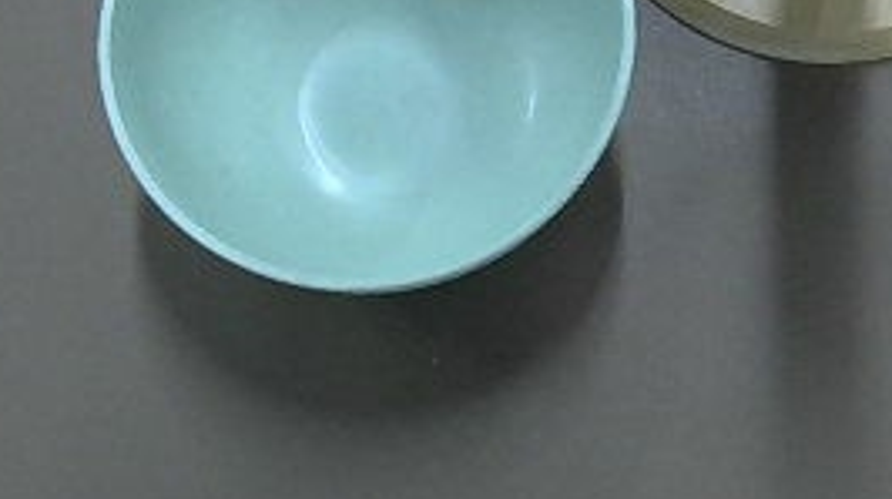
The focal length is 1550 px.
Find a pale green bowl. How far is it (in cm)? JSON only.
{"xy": [373, 21], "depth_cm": 43.6}
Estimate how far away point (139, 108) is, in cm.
39.2
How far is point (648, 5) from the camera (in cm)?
44.9
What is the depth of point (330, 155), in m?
0.430
